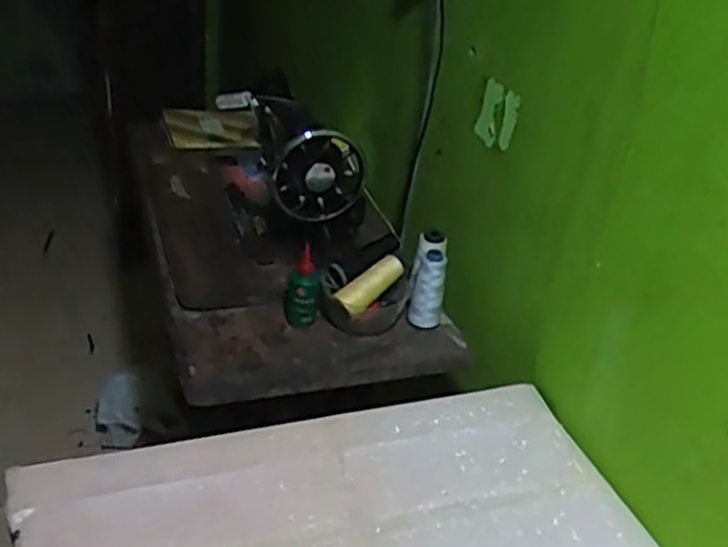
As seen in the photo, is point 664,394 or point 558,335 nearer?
point 664,394

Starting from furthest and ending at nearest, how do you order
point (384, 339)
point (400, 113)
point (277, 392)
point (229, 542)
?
point (400, 113), point (384, 339), point (277, 392), point (229, 542)

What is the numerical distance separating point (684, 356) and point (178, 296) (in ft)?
2.20

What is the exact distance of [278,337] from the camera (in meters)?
1.02

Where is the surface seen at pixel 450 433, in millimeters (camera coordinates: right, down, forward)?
(102, 189, 882)

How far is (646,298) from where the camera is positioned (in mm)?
826

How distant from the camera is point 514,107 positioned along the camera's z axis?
1.01 m

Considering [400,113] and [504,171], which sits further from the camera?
[400,113]

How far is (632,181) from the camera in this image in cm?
82.2

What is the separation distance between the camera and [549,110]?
0.97 meters

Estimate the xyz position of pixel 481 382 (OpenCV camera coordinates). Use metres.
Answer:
(0.160, 0.149, 1.017)

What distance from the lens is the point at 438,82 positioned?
3.794 feet

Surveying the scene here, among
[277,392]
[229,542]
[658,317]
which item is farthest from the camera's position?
[277,392]

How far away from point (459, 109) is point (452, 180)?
115mm

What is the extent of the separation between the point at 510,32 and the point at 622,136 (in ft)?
0.94

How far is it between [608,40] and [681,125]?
15.1 cm

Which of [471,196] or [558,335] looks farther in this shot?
[471,196]

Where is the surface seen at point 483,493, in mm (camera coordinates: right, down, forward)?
(130, 240, 812)

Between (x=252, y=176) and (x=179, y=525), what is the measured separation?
822mm

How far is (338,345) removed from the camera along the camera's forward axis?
102.2 centimetres

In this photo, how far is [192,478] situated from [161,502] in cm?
4.2

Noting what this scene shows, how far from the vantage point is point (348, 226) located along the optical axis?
1204 mm

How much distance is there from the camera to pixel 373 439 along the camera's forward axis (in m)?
0.86
